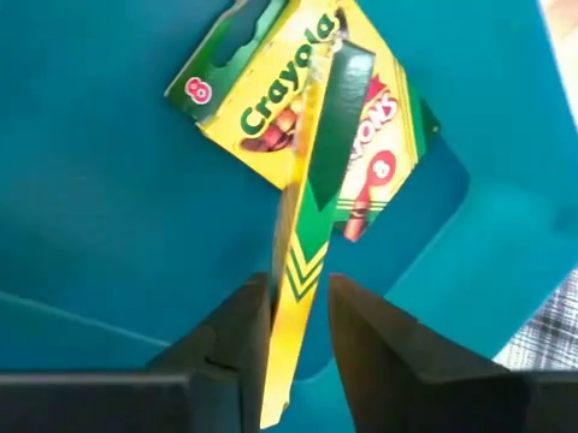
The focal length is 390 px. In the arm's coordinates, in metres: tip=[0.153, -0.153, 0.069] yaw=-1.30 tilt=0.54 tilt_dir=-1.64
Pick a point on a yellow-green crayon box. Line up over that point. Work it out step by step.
Yellow-green crayon box: at (299, 229)
Where the gripper would land: (206, 193)
Offset right in the image ≈ -0.005 m (measured in the arm's xy plane; from this camera angle, the point appears right of the landing spot)
Offset up in the image ≈ 0.023 m (measured in the arm's xy plane; from this camera angle, the point appears below the landing spot)
Image right, in the arm's axes = (cos(yaw), sin(yaw)) = (cos(-1.30), sin(-1.30)) = (0.267, -0.964)
Image up, in the arm's axes = (-sin(yaw), cos(yaw)) = (0.964, 0.267)
Move = offset right × image right + offset up × image up = -0.005 × (0.267, -0.964) + 0.023 × (0.964, 0.267) = (0.021, 0.011) m
Goal = tip + move = (0.153, -0.153) + (0.021, 0.011) = (0.174, -0.142) m
Length of the move = √(0.021² + 0.011²) = 0.024 m
Lined up before the move (within 0.02 m)? 0.024 ≥ 0.02, so no
